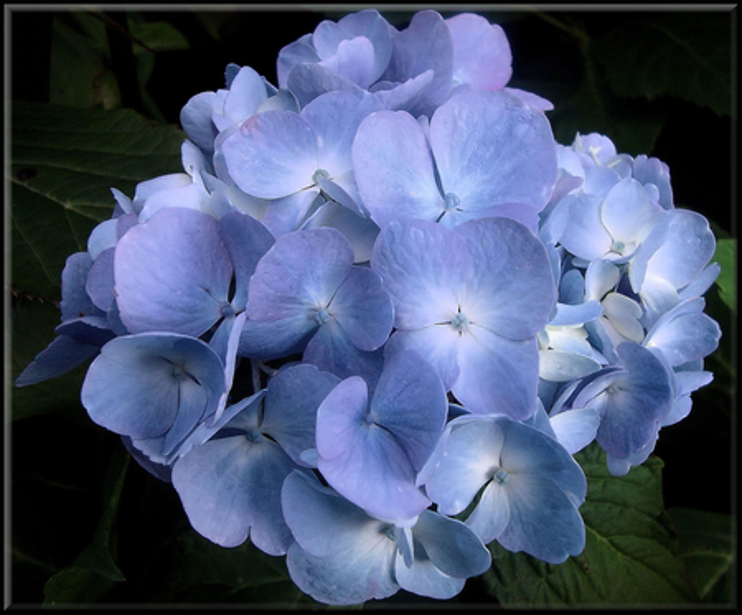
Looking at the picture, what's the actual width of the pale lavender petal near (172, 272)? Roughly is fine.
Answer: around 3 cm
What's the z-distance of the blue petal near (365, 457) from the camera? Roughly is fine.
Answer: around 22 cm
